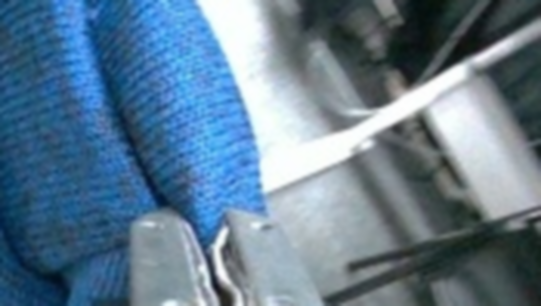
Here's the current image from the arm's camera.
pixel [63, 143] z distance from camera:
5.3 in
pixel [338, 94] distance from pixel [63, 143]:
73.1 in
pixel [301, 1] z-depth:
77.4 in
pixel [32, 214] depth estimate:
5.5 in
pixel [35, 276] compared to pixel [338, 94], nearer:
pixel [35, 276]
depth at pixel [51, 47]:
5.5 in
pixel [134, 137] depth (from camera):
5.3 in
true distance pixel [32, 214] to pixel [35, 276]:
0.6 in
